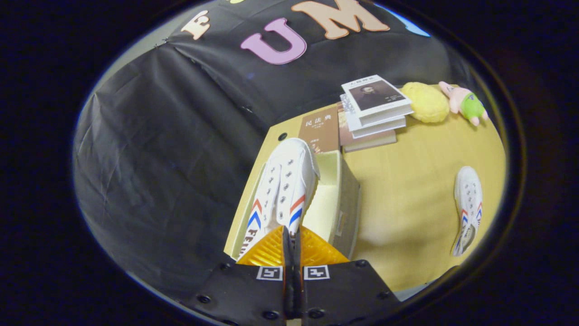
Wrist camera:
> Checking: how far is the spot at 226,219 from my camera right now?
739 mm.
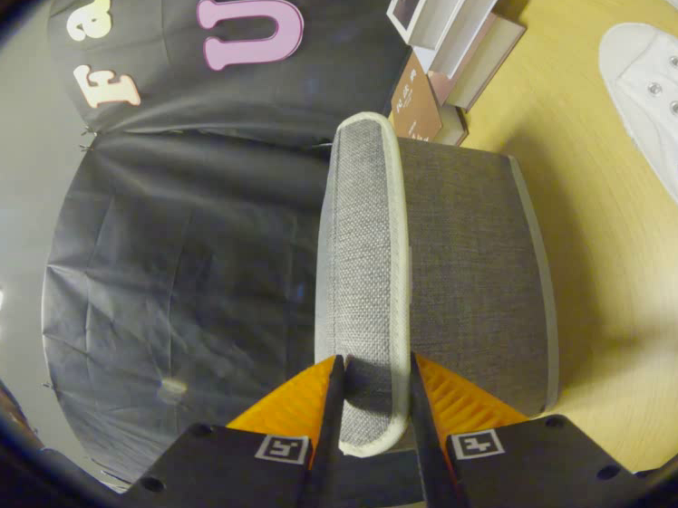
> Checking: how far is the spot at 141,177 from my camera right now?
969 mm.
